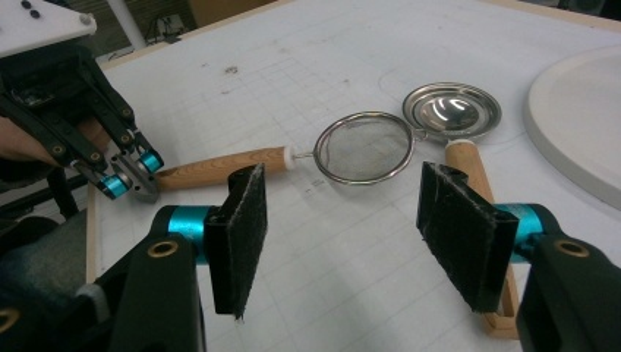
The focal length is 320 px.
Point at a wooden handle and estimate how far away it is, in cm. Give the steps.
Location: (205, 172)
Opposite edges: (221, 158), (225, 181)
Apparent span = sqrt((225 - 221)**2 + (181 - 158)**2) = 23 px
Actual span ~ 1.7 cm
Distance from the camera = focal length * actual span / apparent span = 320 * 1.7 / 23 = 23.7 cm
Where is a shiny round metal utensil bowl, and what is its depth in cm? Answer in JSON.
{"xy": [451, 110], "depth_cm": 24.9}
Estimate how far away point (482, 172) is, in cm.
19.2
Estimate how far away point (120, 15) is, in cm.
185.1
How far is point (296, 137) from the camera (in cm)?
27.9
